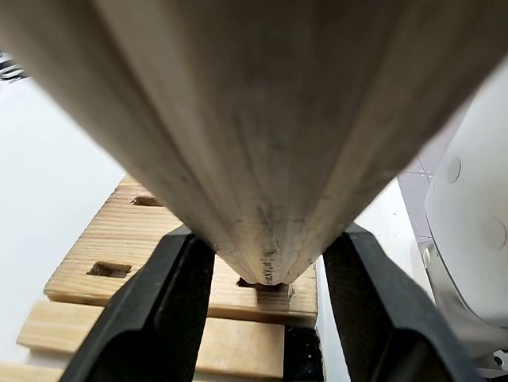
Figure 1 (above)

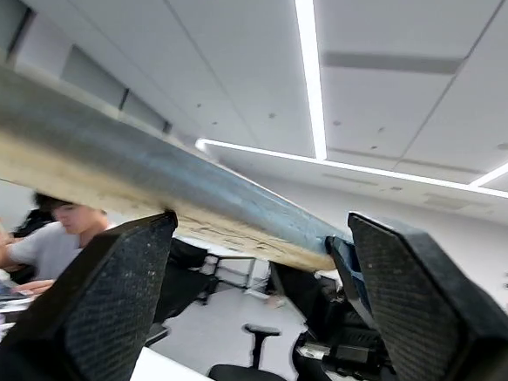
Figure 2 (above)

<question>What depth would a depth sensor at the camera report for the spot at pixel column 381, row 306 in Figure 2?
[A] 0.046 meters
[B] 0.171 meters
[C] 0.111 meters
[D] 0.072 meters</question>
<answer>[D] 0.072 meters</answer>
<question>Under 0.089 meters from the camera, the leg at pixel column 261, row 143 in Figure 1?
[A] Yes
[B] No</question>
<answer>[A] Yes</answer>
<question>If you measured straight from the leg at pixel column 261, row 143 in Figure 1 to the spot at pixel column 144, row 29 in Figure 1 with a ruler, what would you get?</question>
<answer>0.021 meters.</answer>
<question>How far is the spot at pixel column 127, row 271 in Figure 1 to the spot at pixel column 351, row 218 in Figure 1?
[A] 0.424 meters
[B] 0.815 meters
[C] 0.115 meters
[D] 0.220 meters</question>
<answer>[D] 0.220 meters</answer>
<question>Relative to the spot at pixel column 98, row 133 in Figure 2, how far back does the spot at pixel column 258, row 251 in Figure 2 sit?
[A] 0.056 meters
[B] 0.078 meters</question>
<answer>[B] 0.078 meters</answer>
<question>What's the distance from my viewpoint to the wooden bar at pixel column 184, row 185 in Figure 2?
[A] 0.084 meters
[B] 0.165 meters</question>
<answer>[A] 0.084 meters</answer>
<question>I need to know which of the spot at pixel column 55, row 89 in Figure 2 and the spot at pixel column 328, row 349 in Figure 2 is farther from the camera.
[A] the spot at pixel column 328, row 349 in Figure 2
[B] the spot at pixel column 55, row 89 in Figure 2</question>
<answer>[A] the spot at pixel column 328, row 349 in Figure 2</answer>
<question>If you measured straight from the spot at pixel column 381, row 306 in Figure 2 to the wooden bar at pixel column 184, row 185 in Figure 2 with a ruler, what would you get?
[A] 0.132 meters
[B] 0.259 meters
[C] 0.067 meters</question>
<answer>[C] 0.067 meters</answer>
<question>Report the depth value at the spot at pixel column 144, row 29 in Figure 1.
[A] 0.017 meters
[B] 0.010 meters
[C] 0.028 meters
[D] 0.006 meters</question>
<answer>[C] 0.028 meters</answer>
